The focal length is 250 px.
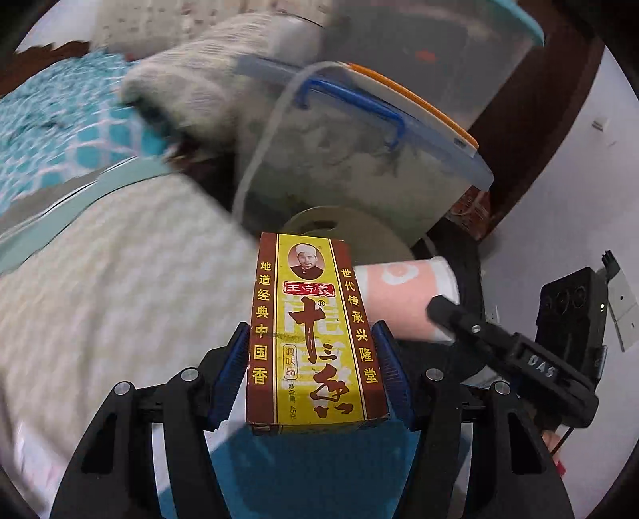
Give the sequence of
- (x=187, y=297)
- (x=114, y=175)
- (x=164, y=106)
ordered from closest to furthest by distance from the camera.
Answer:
(x=187, y=297) → (x=114, y=175) → (x=164, y=106)

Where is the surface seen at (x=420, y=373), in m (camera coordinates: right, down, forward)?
(0.044, 0.044, 0.088)

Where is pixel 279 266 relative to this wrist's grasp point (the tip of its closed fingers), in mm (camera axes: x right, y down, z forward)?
(-21, -36, 24)

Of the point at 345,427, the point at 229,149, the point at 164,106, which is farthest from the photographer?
the point at 229,149

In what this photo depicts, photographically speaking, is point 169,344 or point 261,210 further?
point 261,210

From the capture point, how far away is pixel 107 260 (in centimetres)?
20.3

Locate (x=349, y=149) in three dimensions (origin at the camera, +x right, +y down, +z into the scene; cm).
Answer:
(5.5, -18.1, 34.2)

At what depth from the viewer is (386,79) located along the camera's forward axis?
0.241 m

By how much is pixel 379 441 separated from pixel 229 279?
0.727 feet

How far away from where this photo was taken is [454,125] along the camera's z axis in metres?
0.273

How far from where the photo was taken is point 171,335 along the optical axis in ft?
0.621

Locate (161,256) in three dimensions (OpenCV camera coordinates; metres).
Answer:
(-0.170, -0.013, 0.237)

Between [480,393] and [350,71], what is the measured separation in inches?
13.75

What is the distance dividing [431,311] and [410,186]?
0.851ft

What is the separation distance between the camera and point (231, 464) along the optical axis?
13.7 cm

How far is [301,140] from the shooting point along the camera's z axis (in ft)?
1.184

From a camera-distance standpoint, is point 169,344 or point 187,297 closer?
point 169,344

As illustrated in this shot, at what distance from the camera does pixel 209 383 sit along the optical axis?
0.264 ft

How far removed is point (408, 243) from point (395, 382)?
0.400 m

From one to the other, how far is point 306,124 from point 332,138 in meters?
0.047

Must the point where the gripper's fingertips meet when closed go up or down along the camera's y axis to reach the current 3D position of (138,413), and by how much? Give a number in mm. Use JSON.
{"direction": "down", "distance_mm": 19}

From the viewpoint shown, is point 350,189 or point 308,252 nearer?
point 308,252

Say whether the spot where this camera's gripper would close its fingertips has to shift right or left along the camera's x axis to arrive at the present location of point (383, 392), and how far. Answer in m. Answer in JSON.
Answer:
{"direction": "right", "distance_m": 0.032}

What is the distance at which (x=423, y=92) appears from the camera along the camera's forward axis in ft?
0.964

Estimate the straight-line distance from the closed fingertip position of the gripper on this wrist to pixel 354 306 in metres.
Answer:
0.028

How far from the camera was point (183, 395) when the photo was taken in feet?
0.231

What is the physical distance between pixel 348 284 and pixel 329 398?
7.3 centimetres
